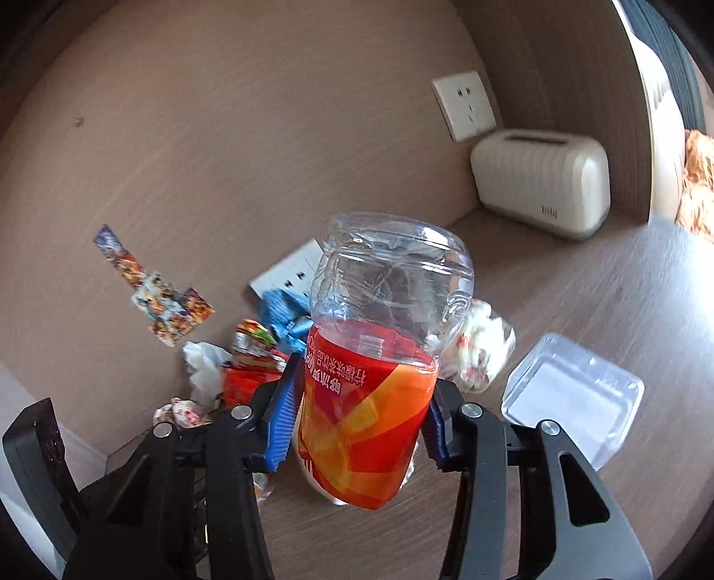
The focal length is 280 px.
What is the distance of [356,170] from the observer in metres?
0.272

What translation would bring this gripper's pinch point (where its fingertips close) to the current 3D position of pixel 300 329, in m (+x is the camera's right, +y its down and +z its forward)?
(-0.048, -0.007, 0.096)

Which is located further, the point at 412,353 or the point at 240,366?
the point at 240,366

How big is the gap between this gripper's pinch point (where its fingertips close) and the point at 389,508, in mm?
107

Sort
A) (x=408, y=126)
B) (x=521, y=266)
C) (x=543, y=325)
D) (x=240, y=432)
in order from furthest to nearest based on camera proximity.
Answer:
1. (x=408, y=126)
2. (x=521, y=266)
3. (x=543, y=325)
4. (x=240, y=432)

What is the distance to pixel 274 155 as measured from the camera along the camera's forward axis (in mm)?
235

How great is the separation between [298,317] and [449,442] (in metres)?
0.188

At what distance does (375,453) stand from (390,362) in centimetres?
3.2

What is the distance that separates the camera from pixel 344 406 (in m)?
0.080

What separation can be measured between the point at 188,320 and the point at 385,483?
0.284 metres

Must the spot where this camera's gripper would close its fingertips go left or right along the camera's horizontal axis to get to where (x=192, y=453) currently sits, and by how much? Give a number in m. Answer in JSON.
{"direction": "left", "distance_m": 0.049}

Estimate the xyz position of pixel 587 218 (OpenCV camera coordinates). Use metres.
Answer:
(0.232, -0.075, 0.195)

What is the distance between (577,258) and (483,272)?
0.348 ft

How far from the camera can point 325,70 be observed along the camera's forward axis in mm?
208

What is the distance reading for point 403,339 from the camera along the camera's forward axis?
0.269ft

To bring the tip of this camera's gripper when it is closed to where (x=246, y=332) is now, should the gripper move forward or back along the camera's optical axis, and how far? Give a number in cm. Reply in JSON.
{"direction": "forward", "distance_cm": 6.3}

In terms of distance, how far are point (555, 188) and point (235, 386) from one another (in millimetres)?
344

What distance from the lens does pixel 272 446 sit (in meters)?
0.067

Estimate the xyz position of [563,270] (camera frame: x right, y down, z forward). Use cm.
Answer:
(19.9, -2.2, 20.8)

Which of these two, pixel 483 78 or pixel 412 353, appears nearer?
pixel 412 353

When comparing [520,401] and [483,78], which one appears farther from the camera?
[483,78]

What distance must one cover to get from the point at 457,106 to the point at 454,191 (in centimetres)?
11.5

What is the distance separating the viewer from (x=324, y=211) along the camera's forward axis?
11.04 inches

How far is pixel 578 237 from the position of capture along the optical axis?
213mm

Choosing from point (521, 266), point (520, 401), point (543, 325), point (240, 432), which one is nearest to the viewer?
point (240, 432)

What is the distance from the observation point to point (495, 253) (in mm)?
271

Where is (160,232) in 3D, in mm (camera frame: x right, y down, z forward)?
(-199, -62, 222)
